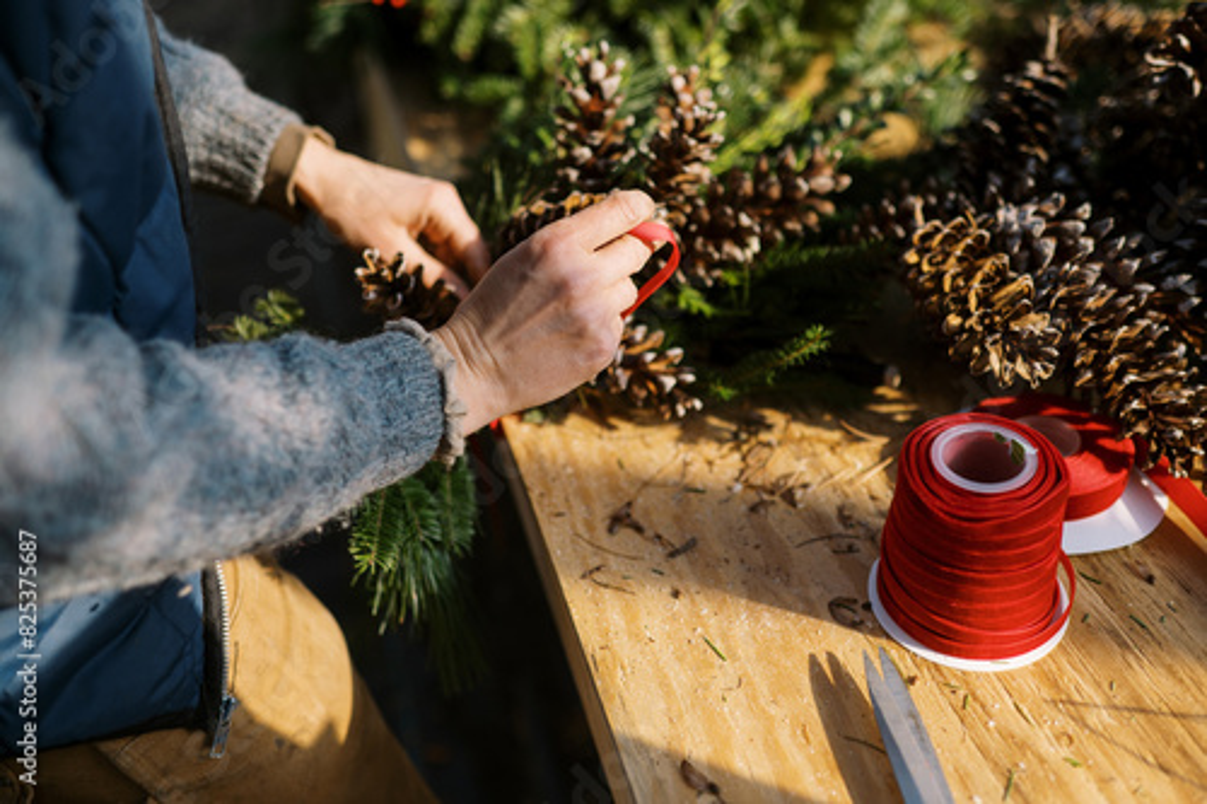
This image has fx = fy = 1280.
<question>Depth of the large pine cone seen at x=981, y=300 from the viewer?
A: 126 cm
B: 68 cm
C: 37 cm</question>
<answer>B: 68 cm</answer>
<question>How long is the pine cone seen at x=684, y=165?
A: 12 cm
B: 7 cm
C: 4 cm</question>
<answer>A: 12 cm</answer>
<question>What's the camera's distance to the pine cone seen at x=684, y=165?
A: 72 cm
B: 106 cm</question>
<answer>A: 72 cm</answer>
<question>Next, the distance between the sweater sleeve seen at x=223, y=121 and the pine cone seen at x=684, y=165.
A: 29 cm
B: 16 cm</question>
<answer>A: 29 cm</answer>
